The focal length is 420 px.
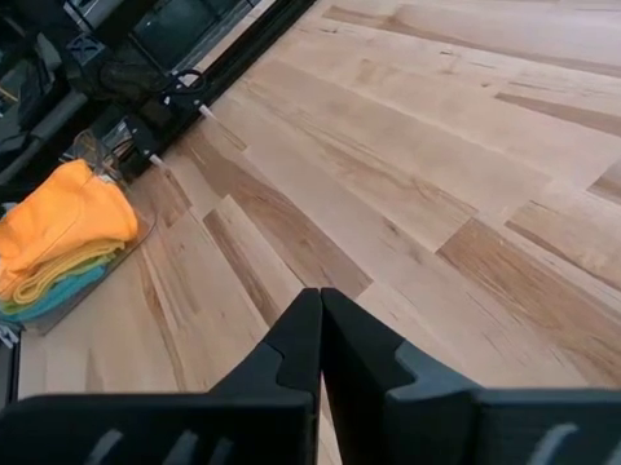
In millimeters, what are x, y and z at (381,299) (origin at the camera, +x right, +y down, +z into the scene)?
(50, 48, 306)

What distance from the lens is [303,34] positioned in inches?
23.65

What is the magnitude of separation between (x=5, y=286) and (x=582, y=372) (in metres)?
0.562

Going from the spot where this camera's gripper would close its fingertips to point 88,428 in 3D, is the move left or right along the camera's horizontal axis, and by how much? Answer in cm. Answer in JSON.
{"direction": "left", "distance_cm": 2.2}

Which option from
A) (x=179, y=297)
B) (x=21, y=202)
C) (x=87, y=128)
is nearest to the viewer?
(x=179, y=297)

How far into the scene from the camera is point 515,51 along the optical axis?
1.216 feet

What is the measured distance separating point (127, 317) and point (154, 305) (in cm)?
4.1

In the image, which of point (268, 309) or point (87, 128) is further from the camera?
point (87, 128)

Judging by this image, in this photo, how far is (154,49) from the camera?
3.147 m

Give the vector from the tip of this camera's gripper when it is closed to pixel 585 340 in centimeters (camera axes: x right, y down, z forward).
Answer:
(14.2, 3.9, 12.1)

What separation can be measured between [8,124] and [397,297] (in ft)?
3.710

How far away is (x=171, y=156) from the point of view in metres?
0.612

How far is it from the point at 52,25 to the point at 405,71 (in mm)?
459

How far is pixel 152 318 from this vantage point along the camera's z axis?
42.7 cm

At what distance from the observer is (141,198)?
0.589m

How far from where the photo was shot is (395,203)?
0.347 m

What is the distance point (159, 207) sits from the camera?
54.6 centimetres

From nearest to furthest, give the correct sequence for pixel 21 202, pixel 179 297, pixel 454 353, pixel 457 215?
pixel 454 353 → pixel 457 215 → pixel 179 297 → pixel 21 202

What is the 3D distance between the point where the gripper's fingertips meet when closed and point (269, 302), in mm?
254

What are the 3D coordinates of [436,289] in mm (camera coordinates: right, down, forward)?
(84, 39, 289)

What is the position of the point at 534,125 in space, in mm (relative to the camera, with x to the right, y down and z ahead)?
(165, -79, 320)

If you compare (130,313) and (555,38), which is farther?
(130,313)

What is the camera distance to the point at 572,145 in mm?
296

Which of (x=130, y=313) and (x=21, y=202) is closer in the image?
(x=130, y=313)

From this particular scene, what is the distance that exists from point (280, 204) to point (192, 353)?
0.539 ft

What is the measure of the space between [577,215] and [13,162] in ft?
3.266

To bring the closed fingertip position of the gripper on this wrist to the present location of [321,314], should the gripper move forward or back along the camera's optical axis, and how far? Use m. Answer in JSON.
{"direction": "back", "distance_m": 0.022}
